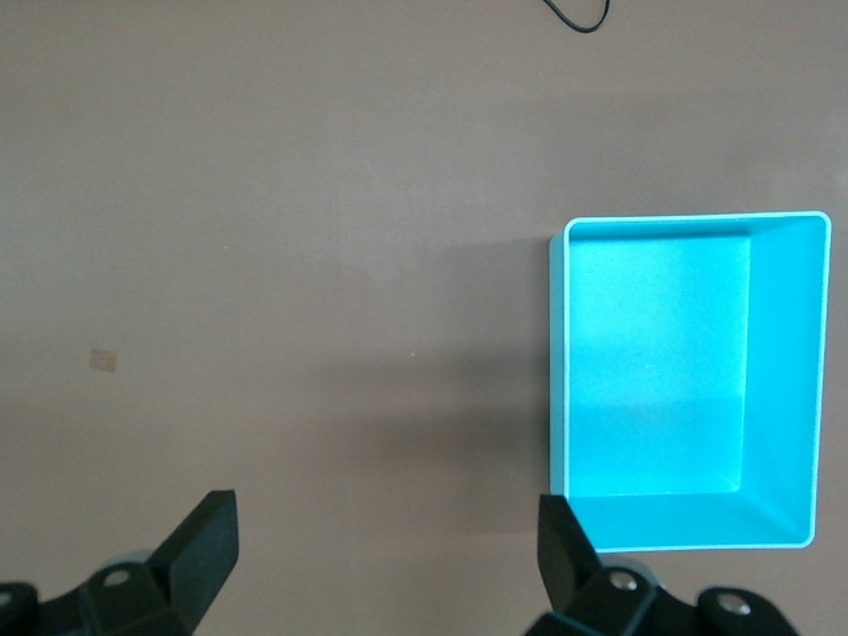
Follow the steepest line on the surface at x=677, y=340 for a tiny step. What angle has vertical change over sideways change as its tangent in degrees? 0
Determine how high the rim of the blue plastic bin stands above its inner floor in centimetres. 10
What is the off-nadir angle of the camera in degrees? 6
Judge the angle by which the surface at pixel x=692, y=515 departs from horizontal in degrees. 88
